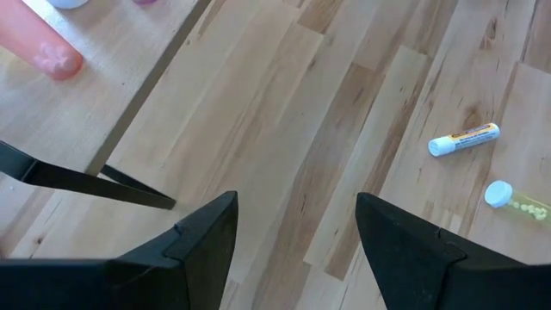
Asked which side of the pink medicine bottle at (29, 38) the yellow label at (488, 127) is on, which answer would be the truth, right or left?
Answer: right
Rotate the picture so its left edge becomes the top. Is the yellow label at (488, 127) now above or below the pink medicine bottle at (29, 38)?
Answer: below
